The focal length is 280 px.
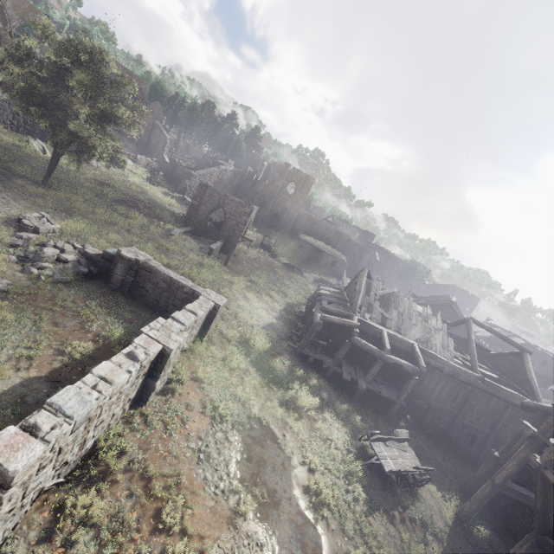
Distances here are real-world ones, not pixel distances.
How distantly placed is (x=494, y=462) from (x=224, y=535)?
49.7 ft

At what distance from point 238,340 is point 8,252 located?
452 inches

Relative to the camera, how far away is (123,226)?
20.9 m

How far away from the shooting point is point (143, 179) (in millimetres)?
32406

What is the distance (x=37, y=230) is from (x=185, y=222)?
50.0ft

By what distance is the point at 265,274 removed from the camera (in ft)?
101

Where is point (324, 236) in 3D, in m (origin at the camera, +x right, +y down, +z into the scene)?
(8.43, -7.19, 49.47)

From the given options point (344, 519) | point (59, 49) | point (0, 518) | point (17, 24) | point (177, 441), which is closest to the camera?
point (0, 518)

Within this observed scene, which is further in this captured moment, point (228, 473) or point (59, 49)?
point (59, 49)

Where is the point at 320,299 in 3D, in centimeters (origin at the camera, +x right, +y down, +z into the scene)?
(352, 178, 2228)

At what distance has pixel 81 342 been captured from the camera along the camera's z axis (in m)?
10.2

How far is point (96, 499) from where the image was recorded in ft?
22.0

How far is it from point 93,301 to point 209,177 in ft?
112

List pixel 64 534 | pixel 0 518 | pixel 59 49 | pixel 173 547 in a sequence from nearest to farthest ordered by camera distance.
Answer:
1. pixel 0 518
2. pixel 64 534
3. pixel 173 547
4. pixel 59 49

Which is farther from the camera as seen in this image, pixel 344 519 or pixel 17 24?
pixel 17 24

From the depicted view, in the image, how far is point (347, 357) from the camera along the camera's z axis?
65.0ft

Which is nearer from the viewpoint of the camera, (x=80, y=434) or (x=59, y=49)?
(x=80, y=434)

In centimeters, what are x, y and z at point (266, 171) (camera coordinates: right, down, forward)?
(-221, -2152, 5669)

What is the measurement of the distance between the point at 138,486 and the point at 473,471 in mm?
21091

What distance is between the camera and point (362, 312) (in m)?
20.3

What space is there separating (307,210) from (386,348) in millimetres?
63333

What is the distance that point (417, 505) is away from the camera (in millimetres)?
12375

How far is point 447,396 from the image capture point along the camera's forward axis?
19062 millimetres
